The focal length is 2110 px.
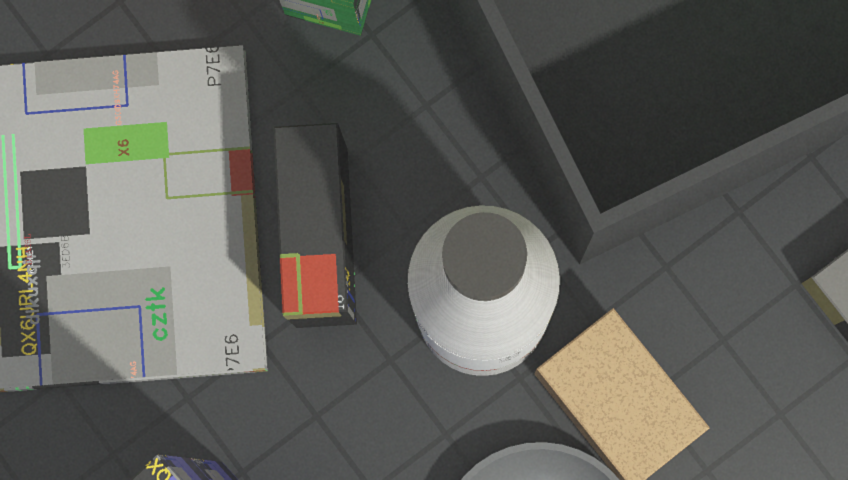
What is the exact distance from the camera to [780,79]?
3.205 feet

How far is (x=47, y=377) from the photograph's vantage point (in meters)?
0.960

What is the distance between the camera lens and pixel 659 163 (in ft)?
3.194

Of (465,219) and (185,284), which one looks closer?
(465,219)

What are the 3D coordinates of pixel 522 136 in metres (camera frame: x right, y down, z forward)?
(0.044, -0.047, 0.949)

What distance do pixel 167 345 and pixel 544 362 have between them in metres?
0.172

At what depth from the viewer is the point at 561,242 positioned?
973mm

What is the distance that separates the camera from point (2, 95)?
97.6 cm

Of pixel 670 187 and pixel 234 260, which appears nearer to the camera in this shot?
pixel 670 187

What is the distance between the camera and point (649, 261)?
0.971 m

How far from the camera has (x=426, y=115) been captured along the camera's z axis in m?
0.982

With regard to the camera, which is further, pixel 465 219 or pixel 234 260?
pixel 234 260

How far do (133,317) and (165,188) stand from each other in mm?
61

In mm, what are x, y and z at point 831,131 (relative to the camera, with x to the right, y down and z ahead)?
(178, -47, 920)

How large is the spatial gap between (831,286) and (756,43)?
0.122 meters

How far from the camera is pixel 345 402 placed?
38.07 inches

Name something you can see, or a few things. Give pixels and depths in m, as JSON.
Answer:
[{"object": "box", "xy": [315, 225], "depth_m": 0.905}]

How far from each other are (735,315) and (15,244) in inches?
13.06
